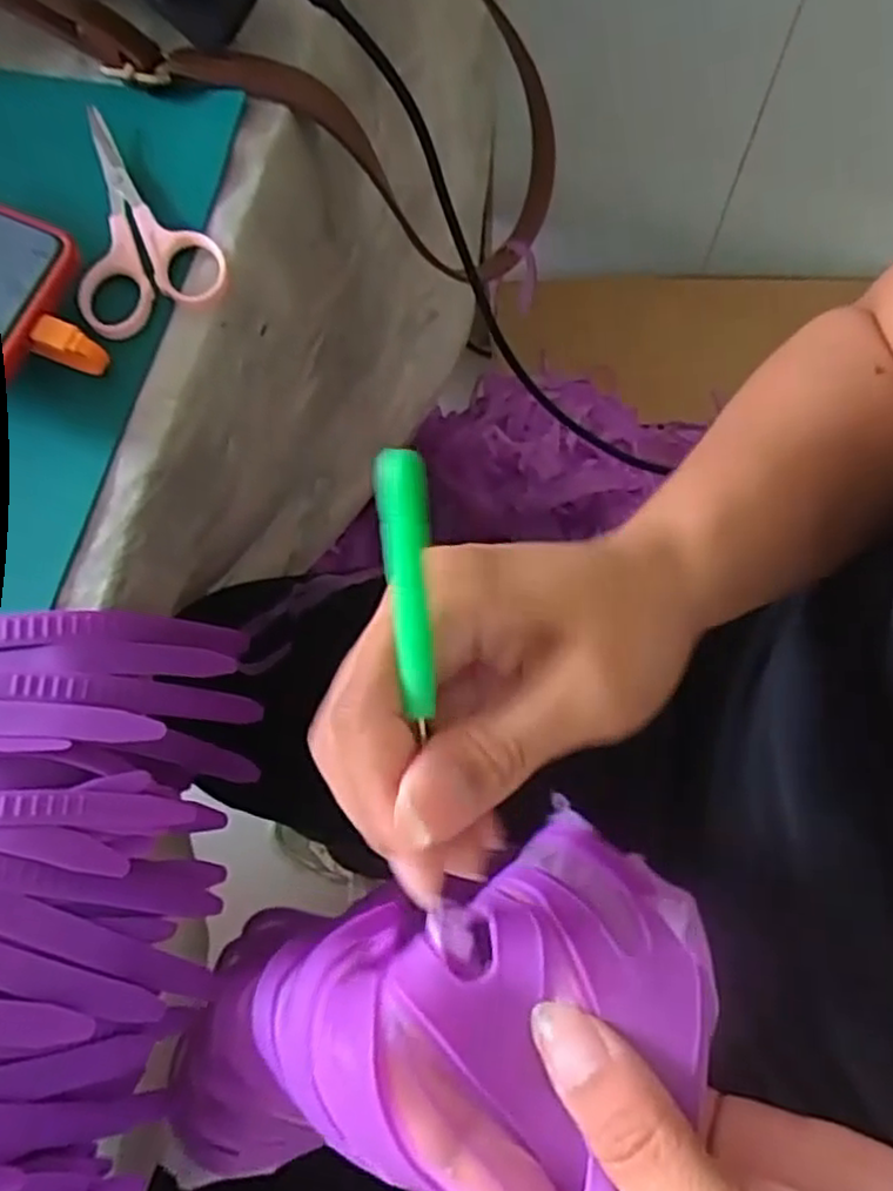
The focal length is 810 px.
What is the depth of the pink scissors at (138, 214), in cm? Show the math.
Edge pixels: (87, 118), (226, 275)
True span across the view ~ 8.6 cm
Span in pixels = sqrt((226 - 87)**2 + (275 - 118)**2) = 210 px
Distance = focal length * true span / span in pixels = 810 * 8.6 / 210 = 33.2 cm
